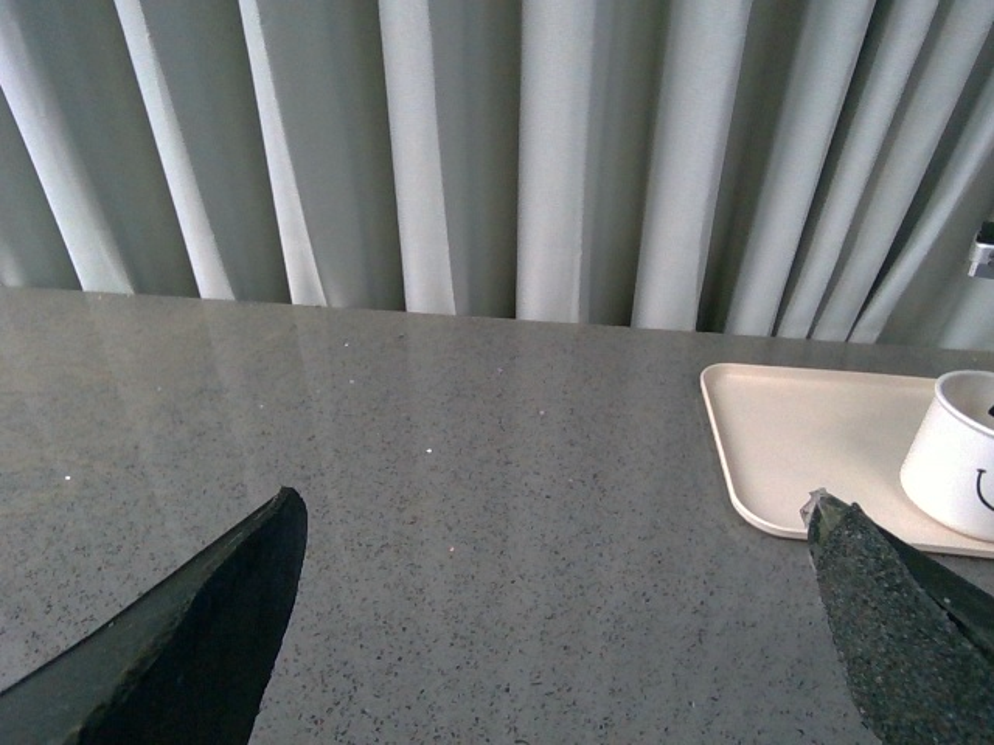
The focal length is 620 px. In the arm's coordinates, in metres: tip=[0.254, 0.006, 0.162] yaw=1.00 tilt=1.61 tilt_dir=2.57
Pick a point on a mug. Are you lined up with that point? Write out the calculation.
Mug: pixel (955, 457)
Spot straight below the gripper: below the image
Gap right in the image ≈ 0.289 m
Gap up in the image ≈ 0.245 m
Image right, in the arm's axes = (cos(yaw), sin(yaw)) = (cos(1.00), sin(1.00)) = (0.540, 0.841)
Image up, in the arm's axes = (-sin(yaw), cos(yaw)) = (-0.841, 0.540)
Move = gap right × image right + gap up × image up = 0.289 × (0.540, 0.841) + 0.245 × (-0.841, 0.540) = (-0.050, 0.375) m
Target = tip + move = (0.254, 0.006) + (-0.050, 0.375) = (0.204, 0.381) m
Distance to move = √((-0.050)² + 0.375²) = 0.378 m
Lined up (within 0.02 m)? 0.378 ≥ 0.02, so no
